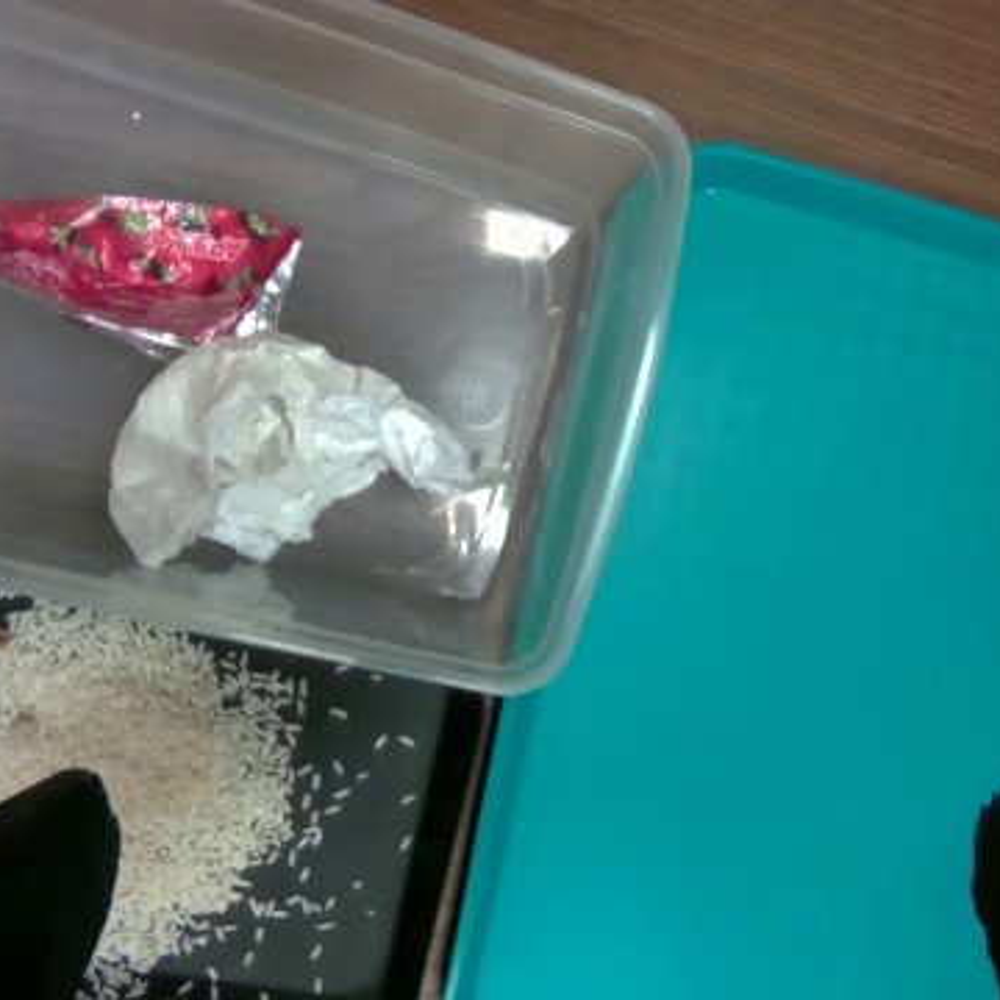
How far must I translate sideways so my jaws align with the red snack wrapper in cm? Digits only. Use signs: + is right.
-16.1

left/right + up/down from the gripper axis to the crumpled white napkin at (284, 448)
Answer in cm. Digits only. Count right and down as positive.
(-9.7, 5.5)

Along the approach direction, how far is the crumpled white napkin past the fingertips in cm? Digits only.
23.2

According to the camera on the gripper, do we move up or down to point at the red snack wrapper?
up

